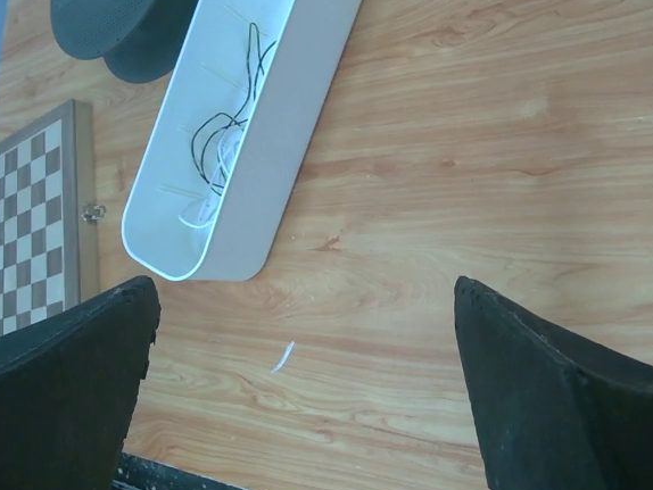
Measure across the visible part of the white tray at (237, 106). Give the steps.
True size ≈ 12.3 cm
Endpoints: (171, 82), (310, 134)
Size in the image = sqrt((310 - 171)^2 + (134 - 82)^2) = 148 px
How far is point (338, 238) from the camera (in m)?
0.389
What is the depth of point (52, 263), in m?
0.543
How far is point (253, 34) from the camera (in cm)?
44.6
